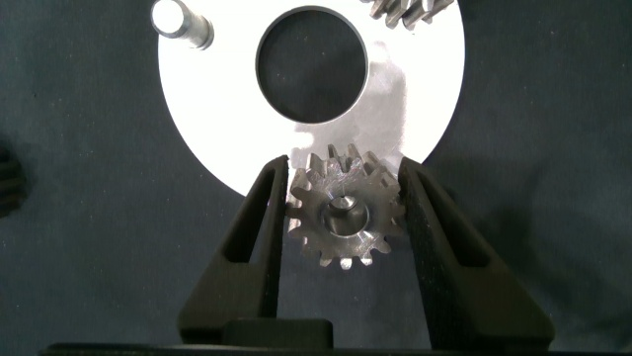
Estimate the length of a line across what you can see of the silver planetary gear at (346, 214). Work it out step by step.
True size ≈ 4.3 cm
Edges: (346, 154), (346, 269)
Apparent size = 269 - 154 = 115 px
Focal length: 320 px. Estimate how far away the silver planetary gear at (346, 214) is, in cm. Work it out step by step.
Distance = focal length * true size / apparent size = 320 * 4.3 / 115 = 12.0 cm
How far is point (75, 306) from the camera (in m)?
0.178
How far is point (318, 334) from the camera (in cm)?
6.1
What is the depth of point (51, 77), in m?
0.149
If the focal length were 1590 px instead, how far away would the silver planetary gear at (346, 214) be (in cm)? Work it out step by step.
Distance = focal length * true size / apparent size = 1590 * 4.3 / 115 = 59.5 cm
